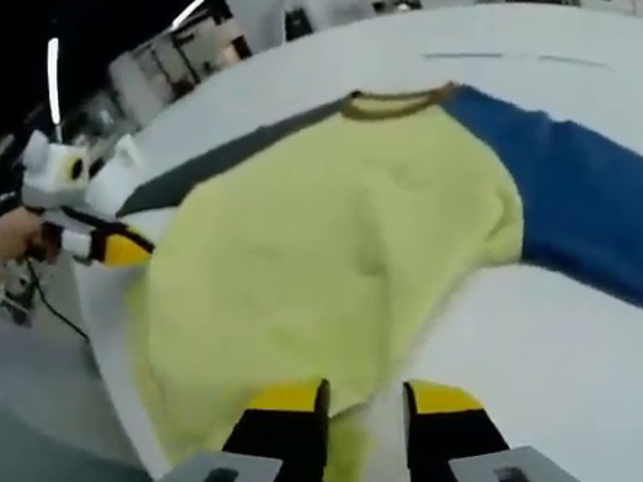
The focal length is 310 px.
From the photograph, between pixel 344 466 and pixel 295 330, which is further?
pixel 295 330

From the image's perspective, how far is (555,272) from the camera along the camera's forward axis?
12.0 cm

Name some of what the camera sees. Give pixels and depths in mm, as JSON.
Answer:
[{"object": "white table", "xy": [588, 389], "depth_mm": 79}, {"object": "yellow garment", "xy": [328, 262], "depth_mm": 183}]

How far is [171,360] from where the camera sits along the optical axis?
0.556 ft

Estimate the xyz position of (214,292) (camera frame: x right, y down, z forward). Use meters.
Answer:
(-0.077, 0.036, 0.208)

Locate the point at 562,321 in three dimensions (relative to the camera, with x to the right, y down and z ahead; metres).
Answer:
(0.107, 0.037, 0.104)

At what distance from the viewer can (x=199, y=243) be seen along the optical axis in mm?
265

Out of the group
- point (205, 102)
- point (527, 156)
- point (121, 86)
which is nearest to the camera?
point (527, 156)

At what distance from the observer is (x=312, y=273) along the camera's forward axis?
0.595 ft

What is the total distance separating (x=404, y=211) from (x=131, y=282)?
299mm

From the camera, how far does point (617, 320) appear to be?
8.7 cm

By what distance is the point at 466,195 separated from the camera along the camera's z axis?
0.551 feet

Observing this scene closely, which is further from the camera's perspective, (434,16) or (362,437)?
(434,16)

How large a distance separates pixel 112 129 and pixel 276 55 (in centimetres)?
555.5

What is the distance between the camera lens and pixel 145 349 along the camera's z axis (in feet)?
0.697

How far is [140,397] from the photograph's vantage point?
0.183 m

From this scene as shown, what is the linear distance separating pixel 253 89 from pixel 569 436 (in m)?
0.805

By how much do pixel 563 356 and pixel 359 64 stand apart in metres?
0.528
